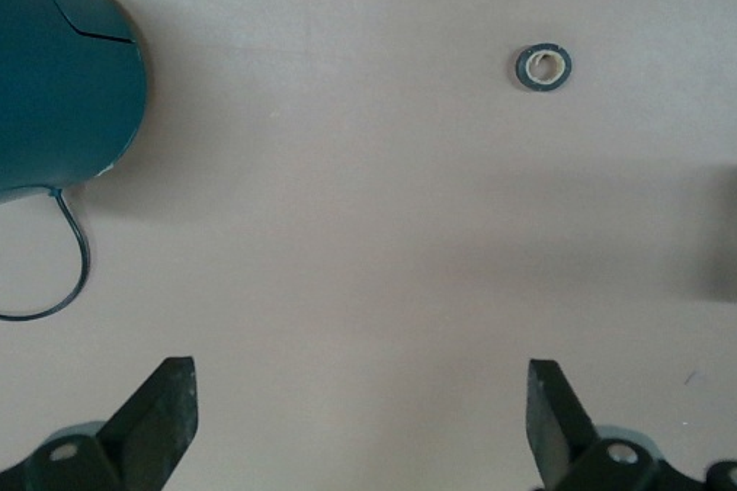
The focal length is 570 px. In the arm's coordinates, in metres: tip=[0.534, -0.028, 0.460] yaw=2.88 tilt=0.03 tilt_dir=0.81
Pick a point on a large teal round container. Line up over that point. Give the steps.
Large teal round container: pixel (35, 67)
Spot straight below the gripper: (393, 193)
Error right in the image ≈ -0.269 m
Error up in the image ≈ 0.127 m
Image right, in the arm's axes = (cos(yaw), sin(yaw)) = (cos(2.88), sin(2.88)) = (-0.966, 0.259)
Image up, in the arm's axes = (-sin(yaw), cos(yaw)) = (-0.259, -0.966)
Move = error right × image right + error up × image up = -0.269 × (-0.966, 0.259) + 0.127 × (-0.259, -0.966) = (0.227, -0.192) m
Goal = tip + move = (0.534, -0.028) + (0.227, -0.192) = (0.761, -0.220) m
Length of the move = √(0.227² + (-0.192)²) = 0.297 m
Lined up already (within 0.02 m)? 0.297 ≥ 0.02, so no
